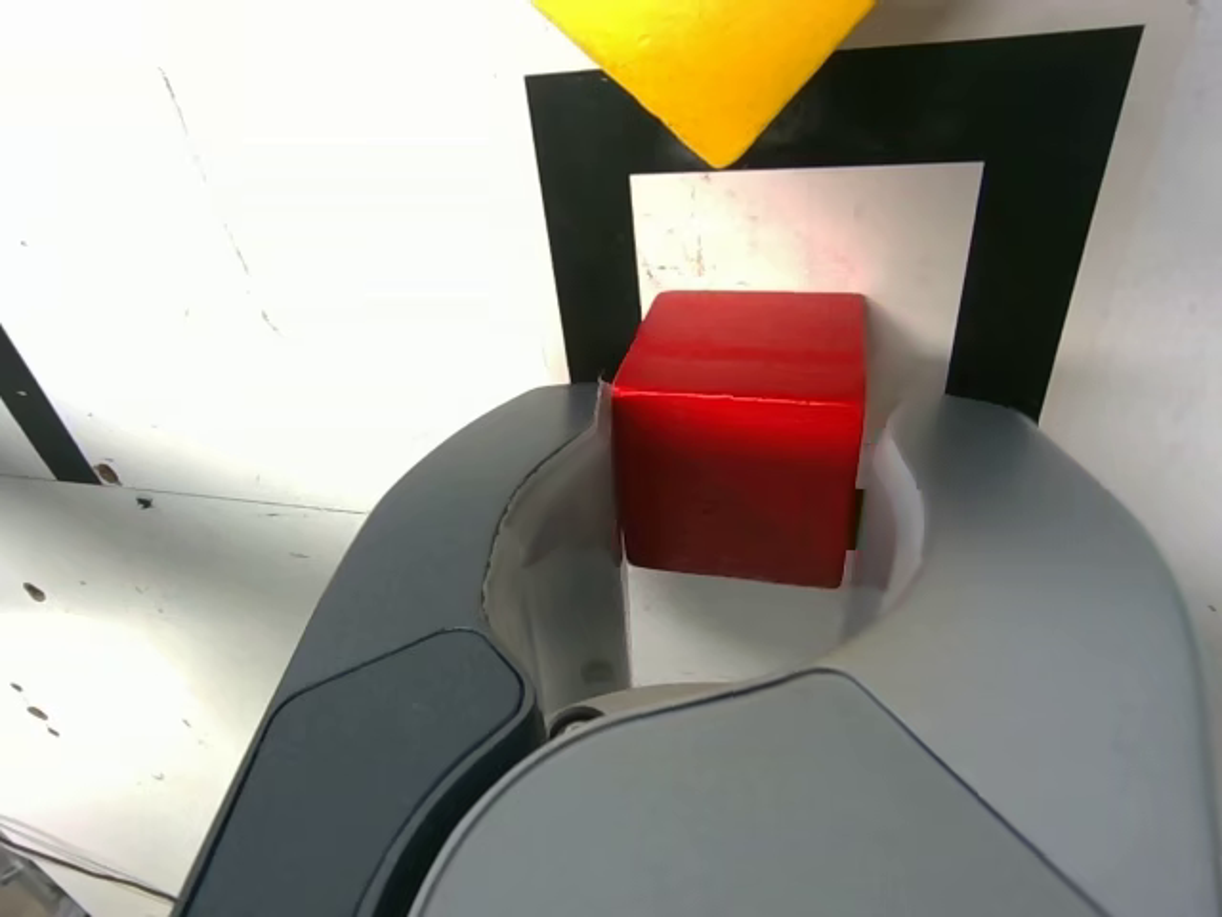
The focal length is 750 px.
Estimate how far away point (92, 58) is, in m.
0.155
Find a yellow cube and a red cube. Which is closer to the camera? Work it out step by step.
Yellow cube: pixel (715, 67), depth ≈ 8.9 cm
Red cube: pixel (739, 386), depth ≈ 11.4 cm
Comparison: 8.9 < 11.4
Closer: yellow cube
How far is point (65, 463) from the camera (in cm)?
24.1
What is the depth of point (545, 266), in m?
0.156
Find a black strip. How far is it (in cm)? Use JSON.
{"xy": [1024, 106], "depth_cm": 11.7}
